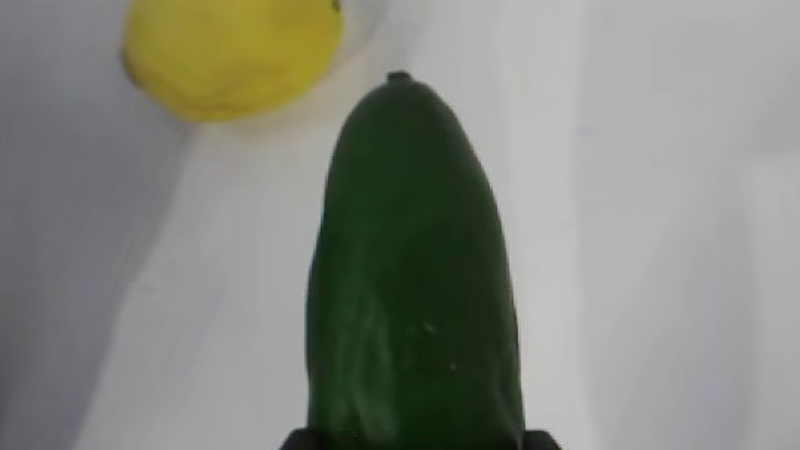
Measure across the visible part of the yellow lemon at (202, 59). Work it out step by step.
Actual size: about 7.0 cm
Edge pixels: (123, 59), (330, 59)
Size in the image = 330 - 123 = 207 px
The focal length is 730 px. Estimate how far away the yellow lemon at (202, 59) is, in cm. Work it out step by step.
Distance = focal length * actual size / size in the image = 730 * 7.0 / 207 = 24.7 cm
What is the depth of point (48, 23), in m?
0.268
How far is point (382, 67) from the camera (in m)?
0.254
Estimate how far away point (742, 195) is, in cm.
24.4
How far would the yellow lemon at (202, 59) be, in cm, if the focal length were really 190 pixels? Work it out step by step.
Distance = focal length * actual size / size in the image = 190 * 7.0 / 207 = 6.4 cm
